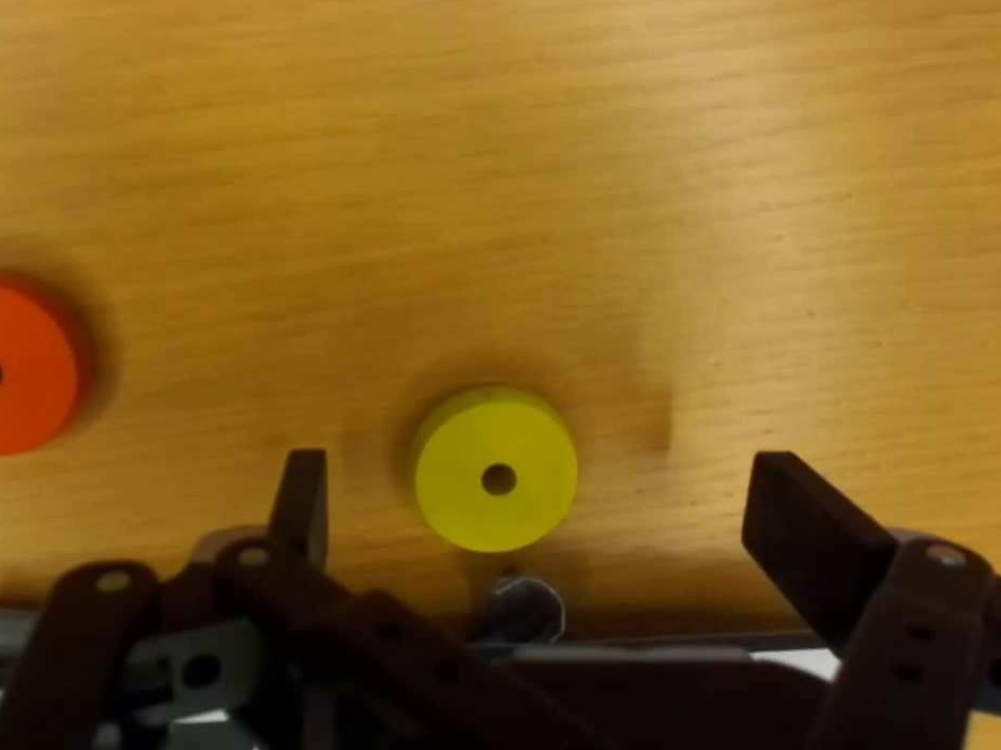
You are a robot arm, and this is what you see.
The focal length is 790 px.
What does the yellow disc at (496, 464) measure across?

3.6 cm

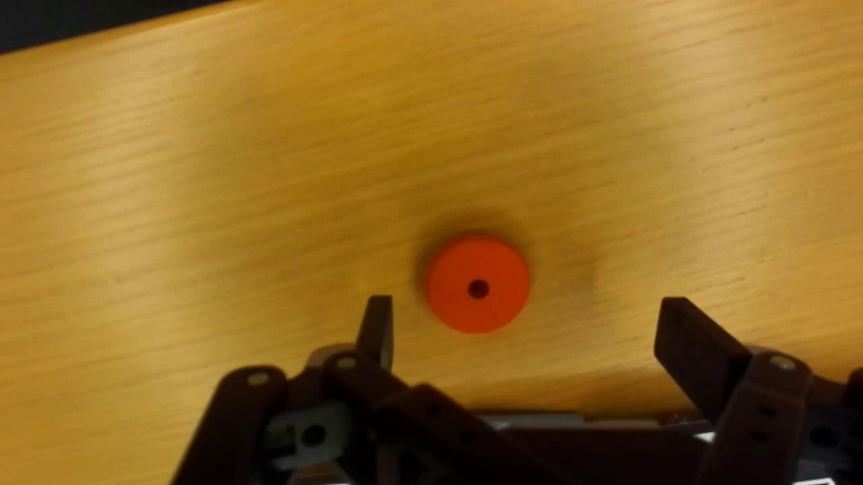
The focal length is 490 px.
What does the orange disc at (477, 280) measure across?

3.5 cm

